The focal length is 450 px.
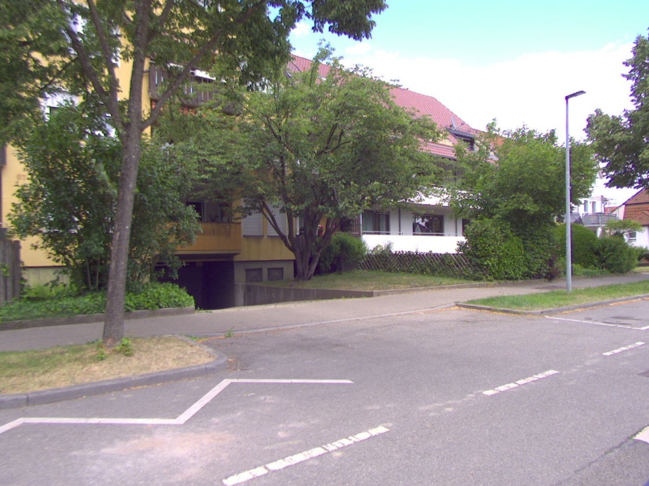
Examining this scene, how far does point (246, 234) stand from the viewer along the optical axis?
1797 centimetres

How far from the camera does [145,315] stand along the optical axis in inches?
350

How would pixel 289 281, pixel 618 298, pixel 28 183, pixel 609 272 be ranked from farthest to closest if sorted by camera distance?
pixel 609 272, pixel 289 281, pixel 618 298, pixel 28 183

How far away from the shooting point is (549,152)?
1563cm

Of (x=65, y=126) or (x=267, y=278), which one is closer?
(x=65, y=126)

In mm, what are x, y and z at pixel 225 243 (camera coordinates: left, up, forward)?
(3737, -31, 16786)

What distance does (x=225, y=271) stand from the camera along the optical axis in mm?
18357

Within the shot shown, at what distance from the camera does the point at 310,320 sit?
9148 millimetres

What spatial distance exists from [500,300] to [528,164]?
24.2ft

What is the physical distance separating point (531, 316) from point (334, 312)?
14.4 feet

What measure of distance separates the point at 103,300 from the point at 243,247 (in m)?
9.37

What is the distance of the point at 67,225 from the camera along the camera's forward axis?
870 cm

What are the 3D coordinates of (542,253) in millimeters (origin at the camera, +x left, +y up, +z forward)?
(-8732, -421, 17966)

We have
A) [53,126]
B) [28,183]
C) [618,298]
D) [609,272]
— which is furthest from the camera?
[609,272]

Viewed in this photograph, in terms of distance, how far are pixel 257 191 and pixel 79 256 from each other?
5.05 m

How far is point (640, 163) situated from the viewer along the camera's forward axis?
2157 centimetres

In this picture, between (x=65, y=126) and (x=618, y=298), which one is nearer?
(x=65, y=126)

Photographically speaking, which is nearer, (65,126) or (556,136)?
(65,126)

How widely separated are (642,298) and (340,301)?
31.0 ft

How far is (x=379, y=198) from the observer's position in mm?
12228

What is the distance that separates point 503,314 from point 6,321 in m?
9.94

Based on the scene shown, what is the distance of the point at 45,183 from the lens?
8.53 meters

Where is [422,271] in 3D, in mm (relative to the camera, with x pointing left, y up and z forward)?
(-4167, -1155, 19025)
